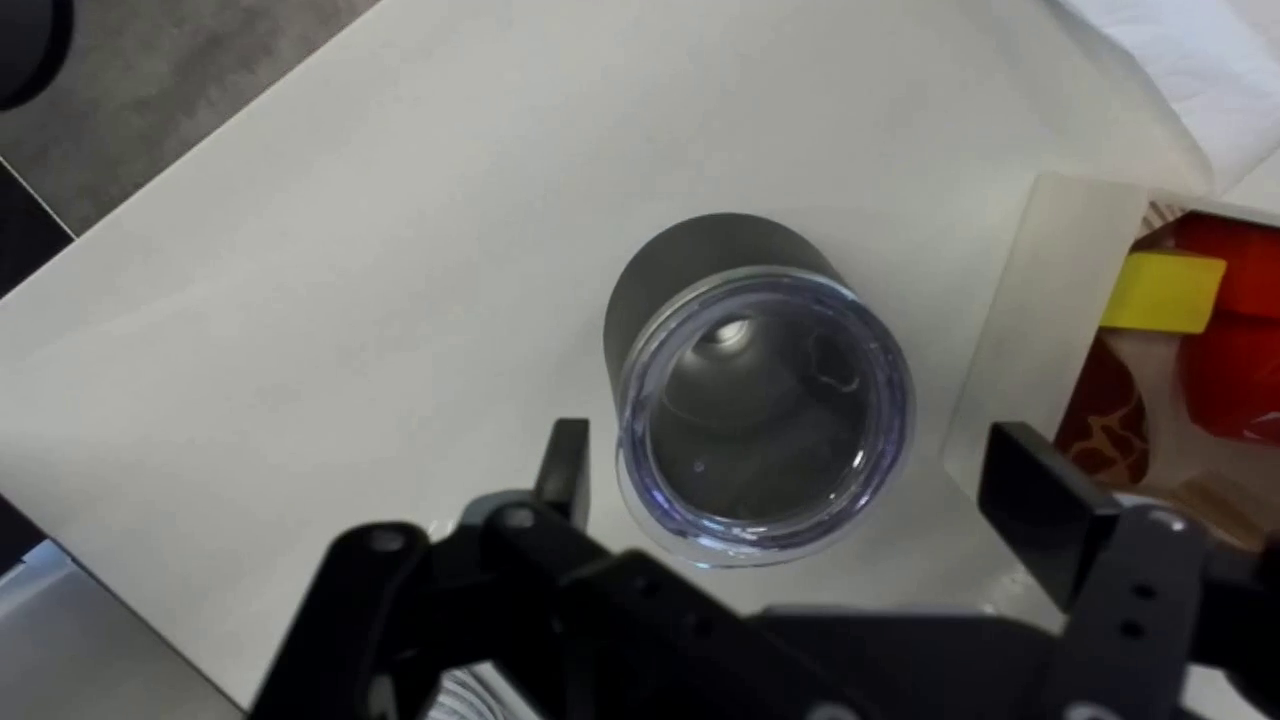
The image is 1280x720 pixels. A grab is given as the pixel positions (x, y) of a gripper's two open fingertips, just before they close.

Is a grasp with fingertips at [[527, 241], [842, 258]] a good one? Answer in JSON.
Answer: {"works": false, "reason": "finger_hits_object"}

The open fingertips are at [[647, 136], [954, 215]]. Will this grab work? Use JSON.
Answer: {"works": false, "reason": "misses"}

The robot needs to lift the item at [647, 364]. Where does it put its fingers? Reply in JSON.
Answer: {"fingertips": [[589, 367], [888, 291]]}

